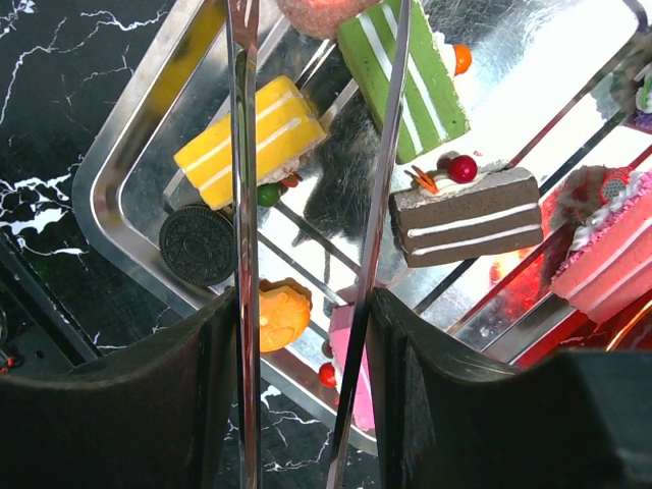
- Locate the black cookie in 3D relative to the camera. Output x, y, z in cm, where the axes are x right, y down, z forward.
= (-7.0, -0.1, 21.4)
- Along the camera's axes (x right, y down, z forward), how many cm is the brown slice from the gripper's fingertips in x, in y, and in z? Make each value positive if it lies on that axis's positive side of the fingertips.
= (7.3, -3.0, 3.4)
